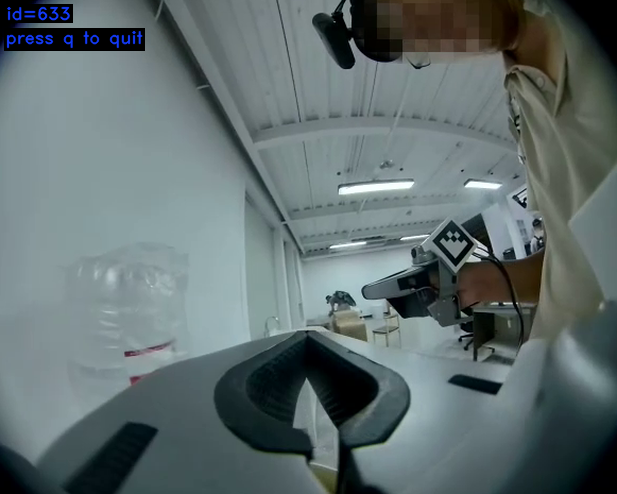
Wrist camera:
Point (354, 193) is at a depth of 2.94m.
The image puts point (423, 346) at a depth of 2.22m.
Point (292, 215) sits 3.28m from the camera.
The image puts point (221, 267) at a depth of 1.01m.
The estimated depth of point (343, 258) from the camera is 4.52m.
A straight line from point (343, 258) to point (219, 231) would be 3.86m long.
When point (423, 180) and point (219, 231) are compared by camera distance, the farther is point (423, 180).
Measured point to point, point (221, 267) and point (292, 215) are 2.41m apart.
